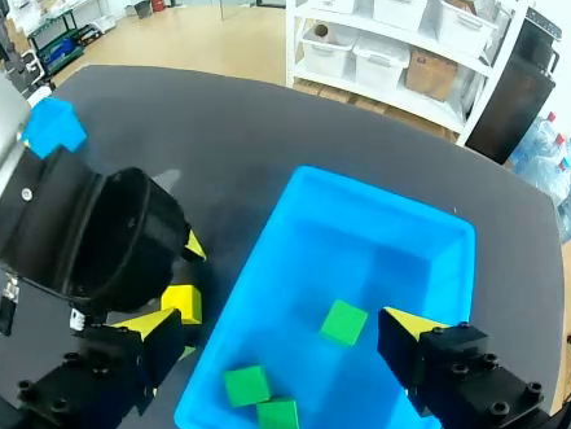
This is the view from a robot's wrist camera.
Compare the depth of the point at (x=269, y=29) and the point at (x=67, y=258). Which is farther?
The point at (x=269, y=29)
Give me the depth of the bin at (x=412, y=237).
23.7 cm
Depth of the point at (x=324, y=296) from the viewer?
24.0 cm
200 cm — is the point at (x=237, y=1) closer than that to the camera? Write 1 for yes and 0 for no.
0
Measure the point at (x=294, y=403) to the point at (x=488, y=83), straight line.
147.4 cm
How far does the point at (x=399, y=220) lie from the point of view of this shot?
22.7 cm
